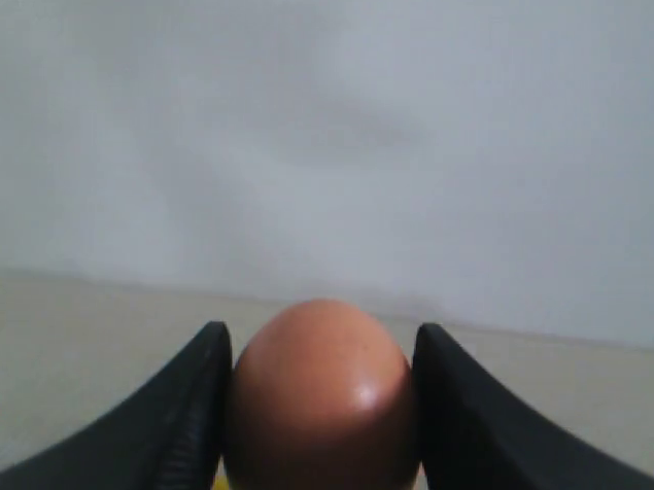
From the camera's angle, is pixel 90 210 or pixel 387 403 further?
pixel 90 210

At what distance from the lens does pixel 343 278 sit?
0.471 m

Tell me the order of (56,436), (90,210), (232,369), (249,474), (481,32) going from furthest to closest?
(90,210) > (56,436) > (481,32) > (232,369) > (249,474)

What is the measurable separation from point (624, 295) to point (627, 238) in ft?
0.169

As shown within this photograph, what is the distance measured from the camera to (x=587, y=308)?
0.394m

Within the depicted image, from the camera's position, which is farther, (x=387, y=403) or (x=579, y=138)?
(x=579, y=138)

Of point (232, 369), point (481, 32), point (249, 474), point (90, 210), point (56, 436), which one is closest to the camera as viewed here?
point (249, 474)

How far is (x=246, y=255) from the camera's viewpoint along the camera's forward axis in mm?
500

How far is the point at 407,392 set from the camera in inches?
3.90

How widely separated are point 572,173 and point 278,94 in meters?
0.214

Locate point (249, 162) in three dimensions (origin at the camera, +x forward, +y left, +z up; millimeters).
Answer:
(425, 67, 70)

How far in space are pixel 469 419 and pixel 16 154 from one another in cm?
57.7

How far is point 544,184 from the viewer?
13.69 inches

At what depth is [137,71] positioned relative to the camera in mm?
405

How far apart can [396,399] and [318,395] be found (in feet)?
0.051

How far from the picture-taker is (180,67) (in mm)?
389

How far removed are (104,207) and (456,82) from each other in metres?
0.385

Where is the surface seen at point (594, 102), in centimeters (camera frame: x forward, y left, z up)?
(30.5, -16.2, 8.7)

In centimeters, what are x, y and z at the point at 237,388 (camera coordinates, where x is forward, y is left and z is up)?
(9.8, 1.8, -2.8)

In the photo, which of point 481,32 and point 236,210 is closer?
point 481,32

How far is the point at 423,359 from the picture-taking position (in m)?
0.106

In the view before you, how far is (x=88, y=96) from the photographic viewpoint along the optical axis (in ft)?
1.446
